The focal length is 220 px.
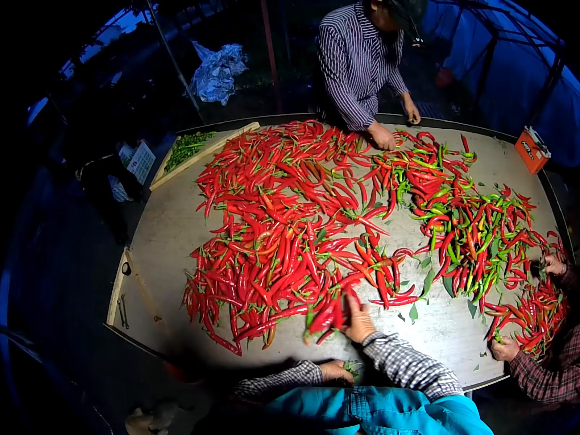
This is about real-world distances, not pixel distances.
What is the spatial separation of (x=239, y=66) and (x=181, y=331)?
4222mm

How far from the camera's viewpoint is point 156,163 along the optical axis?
2.13 metres

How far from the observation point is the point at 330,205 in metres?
0.77

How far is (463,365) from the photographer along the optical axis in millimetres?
406

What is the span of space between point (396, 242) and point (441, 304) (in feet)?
0.85

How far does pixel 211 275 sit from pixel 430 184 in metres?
0.84

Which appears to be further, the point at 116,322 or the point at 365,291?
the point at 116,322

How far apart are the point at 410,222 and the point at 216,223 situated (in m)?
0.73

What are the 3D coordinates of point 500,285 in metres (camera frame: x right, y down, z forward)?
(0.726, 0.238, 0.484)

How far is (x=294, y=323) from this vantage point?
0.61m

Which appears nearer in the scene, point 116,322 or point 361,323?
point 361,323

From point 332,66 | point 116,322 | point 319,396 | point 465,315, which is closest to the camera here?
point 319,396

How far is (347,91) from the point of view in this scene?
706 mm

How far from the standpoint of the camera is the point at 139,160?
6.369 ft

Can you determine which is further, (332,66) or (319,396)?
(332,66)

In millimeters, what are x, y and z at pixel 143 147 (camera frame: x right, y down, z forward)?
(-1598, -753, 1945)

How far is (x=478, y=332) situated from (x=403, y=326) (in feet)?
0.94

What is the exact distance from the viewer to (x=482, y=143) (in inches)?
30.73

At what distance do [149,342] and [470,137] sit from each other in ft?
5.64

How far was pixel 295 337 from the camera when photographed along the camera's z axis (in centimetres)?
59.2

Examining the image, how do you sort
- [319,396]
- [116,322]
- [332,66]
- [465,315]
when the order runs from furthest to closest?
[116,322]
[332,66]
[465,315]
[319,396]

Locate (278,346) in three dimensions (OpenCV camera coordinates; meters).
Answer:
(-0.039, 0.380, 0.581)

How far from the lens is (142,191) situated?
191.1 cm
